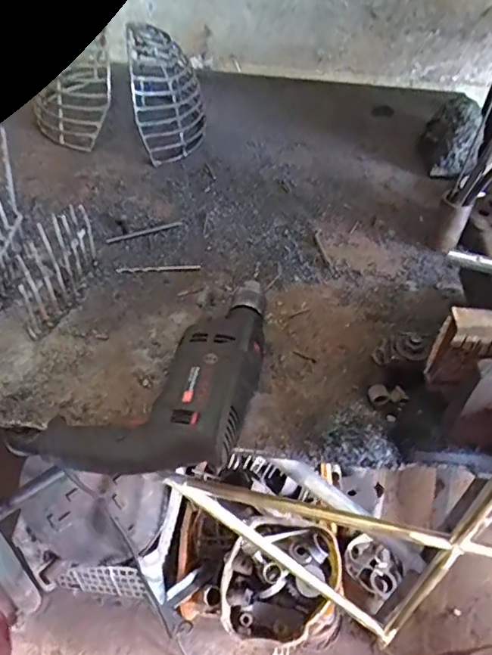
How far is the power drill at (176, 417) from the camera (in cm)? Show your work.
Edge pixels: (13, 452), (265, 296)
Physical size: about 31.1 cm
Size in the image = sqrt((265 - 13)^2 + (452 - 296)^2) = 296 px
Focal length: about 530 px
Depth = focal length * physical size / size in the image = 530 * 31.1 / 296 = 55.7 cm
